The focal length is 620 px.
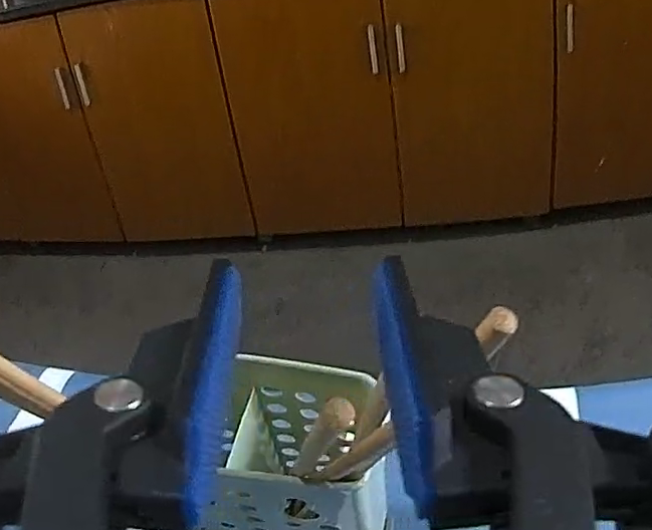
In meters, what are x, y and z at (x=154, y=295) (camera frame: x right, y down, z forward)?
(-0.440, 0.089, 1.560)

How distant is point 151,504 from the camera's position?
0.076m

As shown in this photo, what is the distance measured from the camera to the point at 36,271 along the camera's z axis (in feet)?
5.531

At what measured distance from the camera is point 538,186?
1467mm

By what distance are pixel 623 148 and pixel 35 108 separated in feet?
4.874

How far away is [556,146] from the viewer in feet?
4.559

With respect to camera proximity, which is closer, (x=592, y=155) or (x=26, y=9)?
(x=26, y=9)

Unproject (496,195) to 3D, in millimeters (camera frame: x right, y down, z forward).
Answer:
(425, -163, 1492)

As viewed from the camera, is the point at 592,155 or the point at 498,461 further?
the point at 592,155

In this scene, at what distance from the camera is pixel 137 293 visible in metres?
1.578

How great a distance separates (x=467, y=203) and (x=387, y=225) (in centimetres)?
21.2

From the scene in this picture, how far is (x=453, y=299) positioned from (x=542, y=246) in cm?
29.1

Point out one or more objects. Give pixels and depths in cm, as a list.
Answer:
- holder [285, 523]: 28.0 cm

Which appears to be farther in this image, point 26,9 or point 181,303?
point 181,303

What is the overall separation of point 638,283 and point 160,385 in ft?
4.771

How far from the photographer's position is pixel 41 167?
5.041 feet

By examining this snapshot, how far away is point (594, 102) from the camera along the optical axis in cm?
130.5

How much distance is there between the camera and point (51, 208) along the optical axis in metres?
1.622
